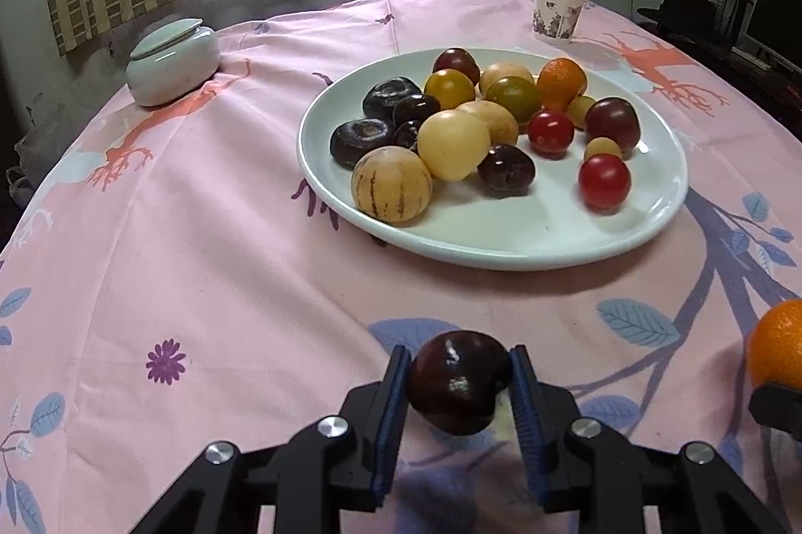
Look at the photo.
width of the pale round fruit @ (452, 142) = 4 centimeters.
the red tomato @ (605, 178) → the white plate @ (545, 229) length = 5 centimeters.
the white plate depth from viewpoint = 21 centimeters.
